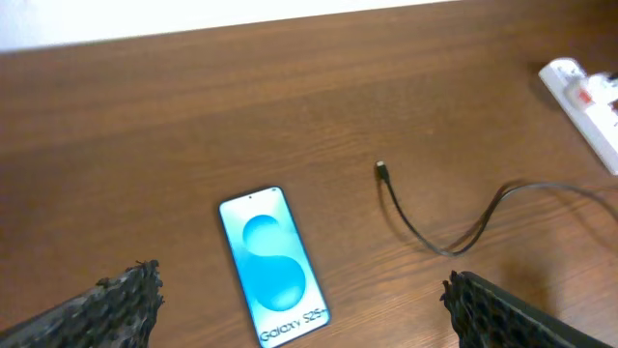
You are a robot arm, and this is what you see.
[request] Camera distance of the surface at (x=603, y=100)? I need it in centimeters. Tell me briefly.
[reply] About 46.5 cm from the camera.
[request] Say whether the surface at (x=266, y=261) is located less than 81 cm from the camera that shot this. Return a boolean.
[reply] True
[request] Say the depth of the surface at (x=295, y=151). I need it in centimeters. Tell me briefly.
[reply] That's 40.0 cm.
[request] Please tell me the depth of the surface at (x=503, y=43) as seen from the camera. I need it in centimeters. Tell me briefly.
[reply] Somewhere near 56.4 cm.
